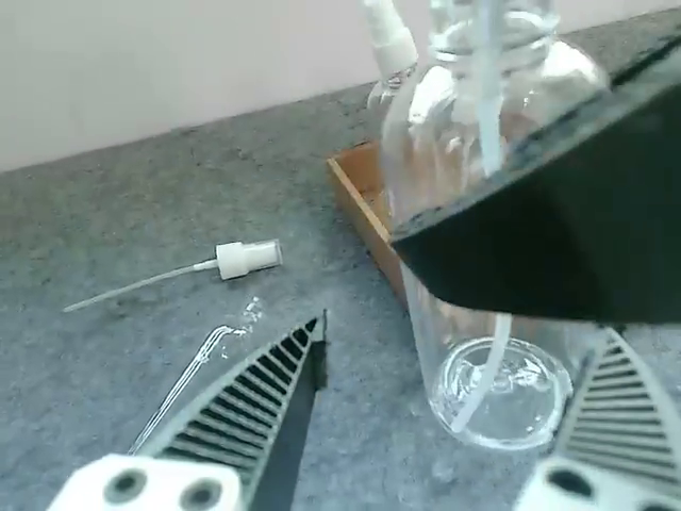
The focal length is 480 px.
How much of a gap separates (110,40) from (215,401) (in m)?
0.47

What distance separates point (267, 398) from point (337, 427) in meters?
0.17

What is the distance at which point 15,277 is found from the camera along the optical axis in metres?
0.37

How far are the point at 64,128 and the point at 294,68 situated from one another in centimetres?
24.5

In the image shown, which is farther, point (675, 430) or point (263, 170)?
point (263, 170)

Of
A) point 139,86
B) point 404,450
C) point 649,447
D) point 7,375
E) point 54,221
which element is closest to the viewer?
point 649,447

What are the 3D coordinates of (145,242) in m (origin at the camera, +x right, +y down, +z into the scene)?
(-0.154, -0.010, 0.379)

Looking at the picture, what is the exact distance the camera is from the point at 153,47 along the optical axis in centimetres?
46.9

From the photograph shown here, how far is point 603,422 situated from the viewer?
0.279 ft

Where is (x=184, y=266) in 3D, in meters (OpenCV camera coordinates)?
(-0.116, 0.009, 0.356)

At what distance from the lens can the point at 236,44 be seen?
1.601ft

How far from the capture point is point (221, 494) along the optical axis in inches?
2.91

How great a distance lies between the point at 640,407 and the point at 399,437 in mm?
183

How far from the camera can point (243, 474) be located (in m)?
0.08

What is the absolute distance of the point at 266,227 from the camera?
14.75 inches

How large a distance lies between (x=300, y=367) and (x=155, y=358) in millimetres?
224

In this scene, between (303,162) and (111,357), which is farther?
(303,162)

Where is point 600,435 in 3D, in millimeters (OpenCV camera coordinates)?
(45, 31, 83)

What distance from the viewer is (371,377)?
10.93 inches

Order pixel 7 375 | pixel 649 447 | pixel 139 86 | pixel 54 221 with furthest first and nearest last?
pixel 139 86, pixel 54 221, pixel 7 375, pixel 649 447

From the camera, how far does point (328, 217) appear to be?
0.38 m

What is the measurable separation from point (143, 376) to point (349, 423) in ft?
0.43

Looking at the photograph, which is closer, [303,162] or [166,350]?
[166,350]
